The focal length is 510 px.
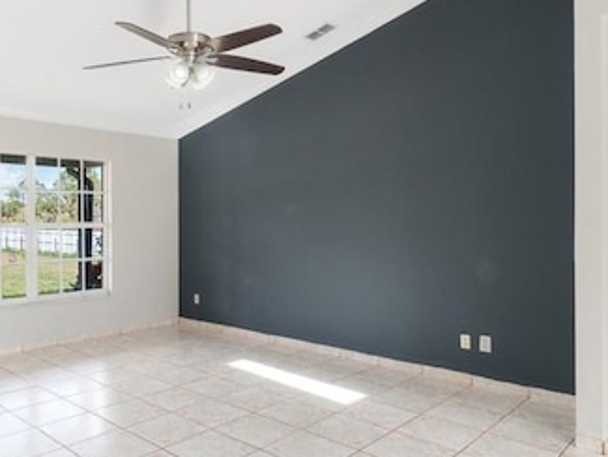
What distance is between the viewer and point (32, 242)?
203 inches

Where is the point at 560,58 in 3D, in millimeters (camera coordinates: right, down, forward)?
(1838, -1259, 4234)

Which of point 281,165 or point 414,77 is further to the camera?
point 281,165

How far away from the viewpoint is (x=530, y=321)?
14.5 ft

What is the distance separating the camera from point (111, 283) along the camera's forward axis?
19.5ft

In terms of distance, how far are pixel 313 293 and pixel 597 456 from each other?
2.77 m

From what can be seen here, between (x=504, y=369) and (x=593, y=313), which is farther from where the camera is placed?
(x=504, y=369)

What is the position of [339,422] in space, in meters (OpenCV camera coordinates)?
(0.21, 1.34, 3.68)

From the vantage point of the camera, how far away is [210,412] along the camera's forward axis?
3.68m

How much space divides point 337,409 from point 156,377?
1631mm

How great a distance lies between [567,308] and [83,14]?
167 inches

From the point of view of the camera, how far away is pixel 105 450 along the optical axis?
2953 millimetres

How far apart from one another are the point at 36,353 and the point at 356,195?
371 cm

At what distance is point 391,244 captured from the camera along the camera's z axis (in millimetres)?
5055

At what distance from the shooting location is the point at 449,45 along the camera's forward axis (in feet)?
15.5

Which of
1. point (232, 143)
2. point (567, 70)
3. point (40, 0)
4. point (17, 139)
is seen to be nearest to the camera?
point (40, 0)

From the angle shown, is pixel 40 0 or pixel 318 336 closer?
pixel 40 0

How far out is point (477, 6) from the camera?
15.0 ft

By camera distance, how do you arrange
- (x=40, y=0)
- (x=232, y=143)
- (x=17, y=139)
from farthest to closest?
(x=232, y=143)
(x=17, y=139)
(x=40, y=0)

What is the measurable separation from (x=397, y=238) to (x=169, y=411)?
8.51 feet

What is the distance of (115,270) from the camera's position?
19.6ft

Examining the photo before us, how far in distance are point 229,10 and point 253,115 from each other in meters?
1.94

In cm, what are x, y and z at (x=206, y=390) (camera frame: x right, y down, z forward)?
(-82, 134, 417)
